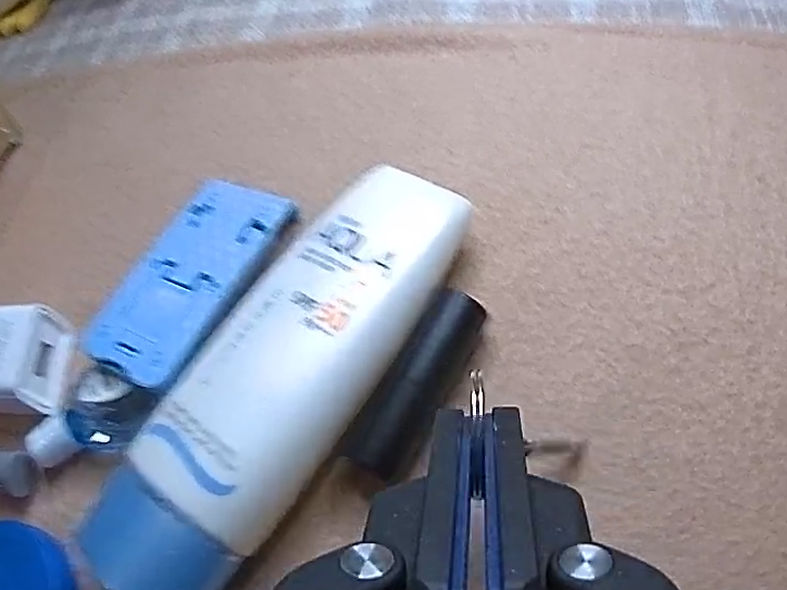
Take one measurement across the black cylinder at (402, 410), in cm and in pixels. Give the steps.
Real size ≈ 5.4 cm
Edges: (361, 473), (477, 300)
Size in the image = √((477 - 361)² + (473 - 300)²) = 208 px
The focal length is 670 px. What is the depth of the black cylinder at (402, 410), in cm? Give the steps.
Distance = focal length × real size / size in the image = 670 × 5.4 / 208 = 17.4 cm
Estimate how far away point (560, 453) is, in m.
0.165
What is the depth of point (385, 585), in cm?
7.5
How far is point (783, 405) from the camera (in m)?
0.161
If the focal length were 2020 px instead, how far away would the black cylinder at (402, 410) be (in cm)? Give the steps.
Distance = focal length × real size / size in the image = 2020 × 5.4 / 208 = 52.4 cm
